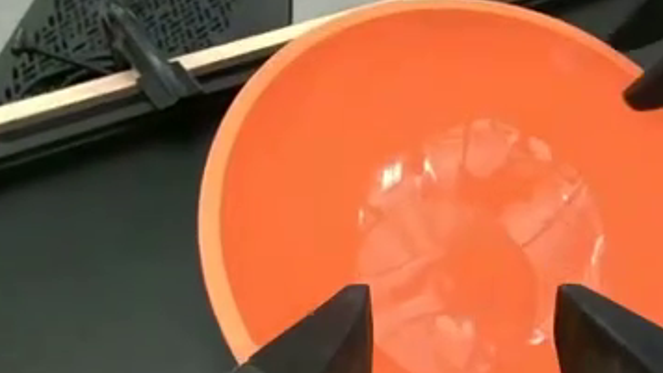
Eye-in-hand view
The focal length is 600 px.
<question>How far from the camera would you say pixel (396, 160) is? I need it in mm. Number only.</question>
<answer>312</answer>
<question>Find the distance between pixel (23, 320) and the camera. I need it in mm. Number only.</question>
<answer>302</answer>
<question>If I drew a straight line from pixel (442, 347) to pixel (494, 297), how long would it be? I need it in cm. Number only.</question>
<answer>3.8</answer>
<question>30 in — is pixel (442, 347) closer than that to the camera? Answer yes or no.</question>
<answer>yes</answer>
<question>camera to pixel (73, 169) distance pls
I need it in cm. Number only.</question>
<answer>34.7</answer>
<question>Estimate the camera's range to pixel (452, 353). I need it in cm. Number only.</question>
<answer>28.2</answer>
